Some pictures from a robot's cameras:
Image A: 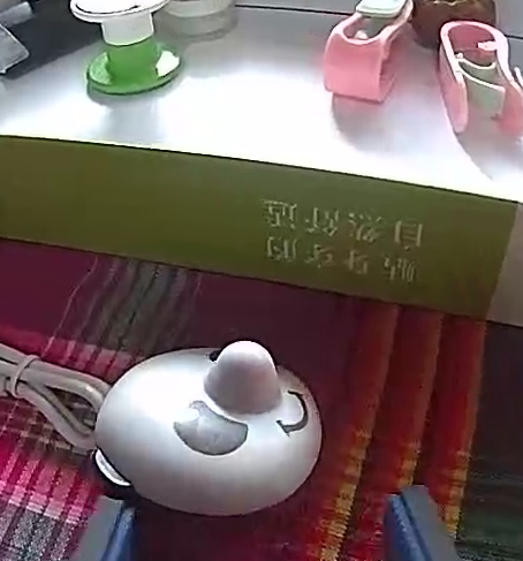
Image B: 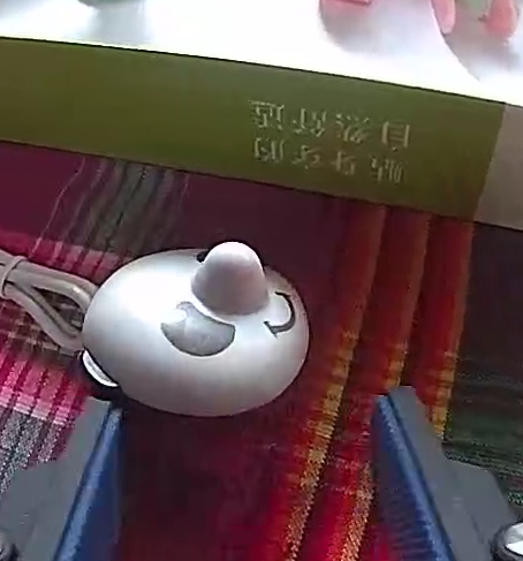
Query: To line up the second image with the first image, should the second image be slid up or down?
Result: Down.
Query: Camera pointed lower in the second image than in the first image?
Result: Yes.
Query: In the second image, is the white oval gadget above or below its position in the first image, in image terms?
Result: Above.
